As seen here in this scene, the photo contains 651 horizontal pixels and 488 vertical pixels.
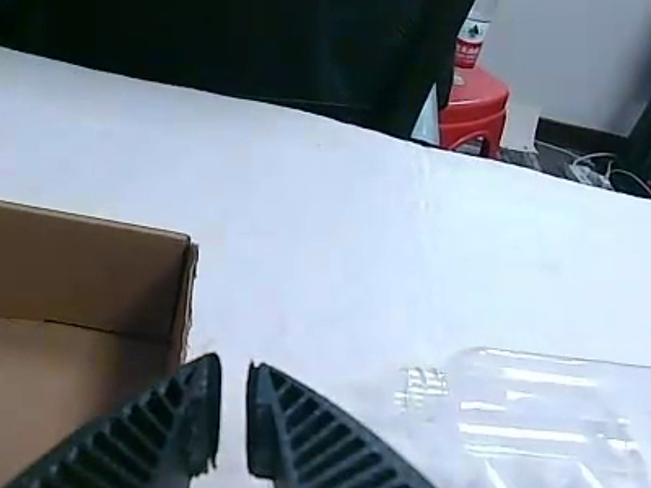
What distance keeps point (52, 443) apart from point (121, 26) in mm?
456

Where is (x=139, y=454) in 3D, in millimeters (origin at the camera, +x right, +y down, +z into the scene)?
(-28, 31, 106)

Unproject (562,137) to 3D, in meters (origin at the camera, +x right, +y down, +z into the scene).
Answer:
(0.721, -0.324, 2.330)

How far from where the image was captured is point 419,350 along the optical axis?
1.039ft

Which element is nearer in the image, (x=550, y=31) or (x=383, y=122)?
(x=383, y=122)

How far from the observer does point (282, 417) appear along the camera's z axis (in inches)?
4.55

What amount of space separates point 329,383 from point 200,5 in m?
0.40

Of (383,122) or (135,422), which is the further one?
(383,122)

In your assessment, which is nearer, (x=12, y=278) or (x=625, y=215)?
(x=12, y=278)

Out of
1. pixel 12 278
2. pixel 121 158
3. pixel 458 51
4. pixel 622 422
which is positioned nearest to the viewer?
pixel 12 278

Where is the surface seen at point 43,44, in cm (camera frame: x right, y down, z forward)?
(-24.8, -17.5, 63.7)

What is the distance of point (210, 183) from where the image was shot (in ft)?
1.25

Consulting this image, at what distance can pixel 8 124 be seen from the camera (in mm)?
379

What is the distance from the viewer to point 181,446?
0.12 meters

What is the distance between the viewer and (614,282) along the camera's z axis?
0.40 m

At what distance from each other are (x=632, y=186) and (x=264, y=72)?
6.286ft

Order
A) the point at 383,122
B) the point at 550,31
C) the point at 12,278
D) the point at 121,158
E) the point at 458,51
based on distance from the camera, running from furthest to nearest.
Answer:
the point at 550,31, the point at 458,51, the point at 383,122, the point at 121,158, the point at 12,278

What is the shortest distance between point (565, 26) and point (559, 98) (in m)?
0.23

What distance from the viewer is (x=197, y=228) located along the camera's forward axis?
347 millimetres

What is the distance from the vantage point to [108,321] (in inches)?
10.78

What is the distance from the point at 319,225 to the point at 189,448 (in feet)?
0.84

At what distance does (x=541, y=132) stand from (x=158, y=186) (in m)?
2.12

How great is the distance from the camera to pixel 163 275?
26.2 centimetres
